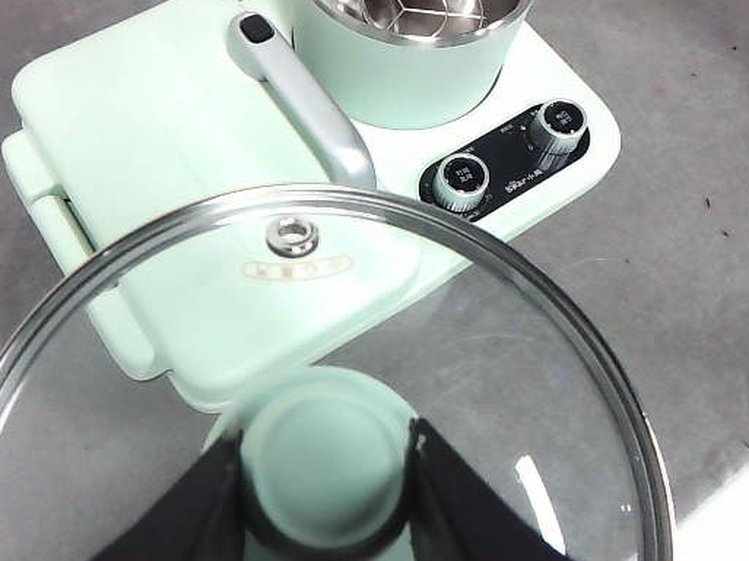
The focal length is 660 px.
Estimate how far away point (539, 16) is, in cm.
57.7
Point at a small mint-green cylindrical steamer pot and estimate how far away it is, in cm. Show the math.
Position in the image: (400, 38)
Opposite edges: (294, 32), (516, 32)
Apparent size = 516 - 294 = 222 px
Physical size ≈ 13.9 cm
Distance = focal length × physical size / apparent size = 660 × 13.9 / 222 = 41.3 cm
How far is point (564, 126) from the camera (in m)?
0.44
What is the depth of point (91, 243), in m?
0.40
